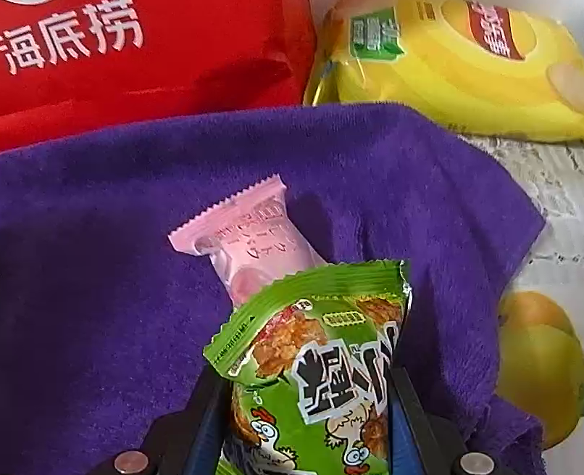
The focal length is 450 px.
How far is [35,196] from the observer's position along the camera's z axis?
0.765ft

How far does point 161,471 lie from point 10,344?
154 millimetres

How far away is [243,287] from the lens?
16.0 cm

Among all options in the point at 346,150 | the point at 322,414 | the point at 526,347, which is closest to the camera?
the point at 322,414

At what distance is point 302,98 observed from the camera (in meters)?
0.216

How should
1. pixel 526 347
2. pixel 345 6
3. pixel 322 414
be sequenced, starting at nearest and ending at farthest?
pixel 322 414 → pixel 526 347 → pixel 345 6

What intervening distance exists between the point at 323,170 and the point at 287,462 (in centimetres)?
13.8

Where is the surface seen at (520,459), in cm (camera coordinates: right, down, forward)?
(6.3, 6.0, 10.0)

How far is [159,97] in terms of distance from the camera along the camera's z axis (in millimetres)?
210

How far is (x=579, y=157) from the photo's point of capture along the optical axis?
21.3 cm

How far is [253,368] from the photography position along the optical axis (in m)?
0.095

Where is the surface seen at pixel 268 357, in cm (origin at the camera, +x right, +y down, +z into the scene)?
(-0.5, 2.6, 9.5)

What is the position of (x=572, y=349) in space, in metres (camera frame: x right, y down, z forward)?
(0.110, 0.042, 0.145)

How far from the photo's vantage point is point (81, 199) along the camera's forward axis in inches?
9.06

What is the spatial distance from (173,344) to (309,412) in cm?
9.3

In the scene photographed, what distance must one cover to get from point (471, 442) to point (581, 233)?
0.133 meters

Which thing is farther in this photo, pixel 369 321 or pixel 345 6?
pixel 345 6

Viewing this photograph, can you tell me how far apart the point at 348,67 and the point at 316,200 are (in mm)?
73

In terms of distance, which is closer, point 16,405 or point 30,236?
point 16,405

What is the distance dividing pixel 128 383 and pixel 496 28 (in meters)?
0.266

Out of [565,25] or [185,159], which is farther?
[565,25]

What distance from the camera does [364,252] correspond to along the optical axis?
177 millimetres

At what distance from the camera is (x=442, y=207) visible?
0.162 meters
